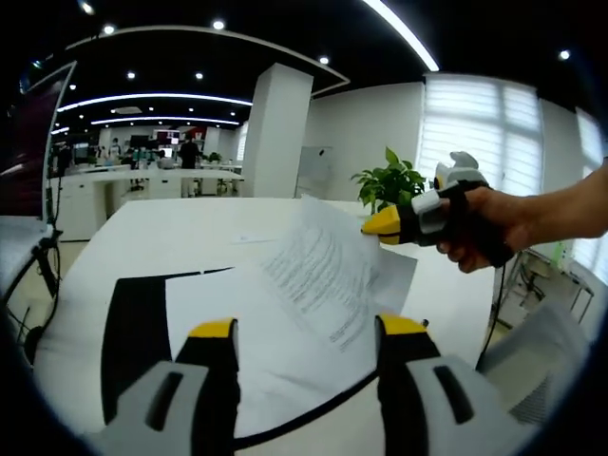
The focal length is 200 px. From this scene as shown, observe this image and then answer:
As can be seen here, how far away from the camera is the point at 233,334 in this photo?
86 mm

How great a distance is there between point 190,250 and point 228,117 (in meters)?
7.004

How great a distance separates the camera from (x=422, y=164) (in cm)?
218.5

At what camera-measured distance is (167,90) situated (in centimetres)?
303.8

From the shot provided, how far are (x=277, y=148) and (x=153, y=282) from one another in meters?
2.831

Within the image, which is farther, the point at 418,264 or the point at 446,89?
the point at 446,89

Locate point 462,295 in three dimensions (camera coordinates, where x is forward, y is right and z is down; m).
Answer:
(0.371, 0.398, 0.175)

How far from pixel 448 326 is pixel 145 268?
0.601 m

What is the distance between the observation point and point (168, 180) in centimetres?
178.2

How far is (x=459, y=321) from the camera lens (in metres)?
0.279

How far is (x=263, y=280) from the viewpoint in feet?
1.141

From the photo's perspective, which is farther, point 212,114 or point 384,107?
point 212,114

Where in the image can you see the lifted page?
(323,271)

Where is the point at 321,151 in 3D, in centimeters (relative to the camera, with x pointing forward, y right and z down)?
(336.8, 27.7, -135.0)

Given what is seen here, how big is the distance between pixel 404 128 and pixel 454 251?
280.8cm

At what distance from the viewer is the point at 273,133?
2660mm

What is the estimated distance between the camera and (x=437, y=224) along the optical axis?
0.616 ft

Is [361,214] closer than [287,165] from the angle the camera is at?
Yes
